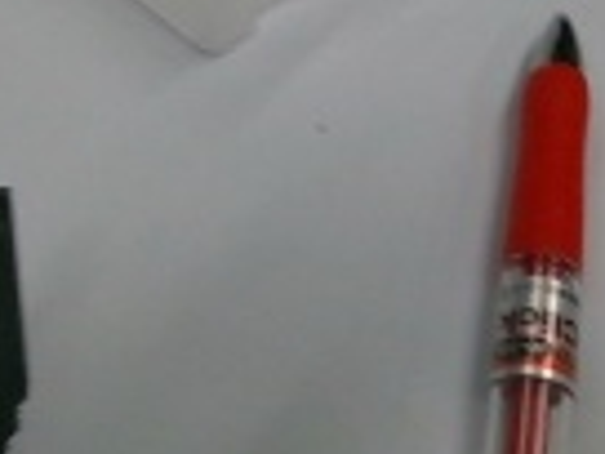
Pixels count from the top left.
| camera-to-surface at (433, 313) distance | 14.8 cm |
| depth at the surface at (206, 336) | 14.6 cm |
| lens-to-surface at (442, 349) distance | 14.5 cm |
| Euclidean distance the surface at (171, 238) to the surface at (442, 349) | 4.6 cm |
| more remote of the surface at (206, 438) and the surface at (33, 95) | the surface at (33, 95) |
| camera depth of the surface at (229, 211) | 15.8 cm |
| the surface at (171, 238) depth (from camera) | 15.5 cm |
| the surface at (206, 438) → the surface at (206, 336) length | 1.6 cm |
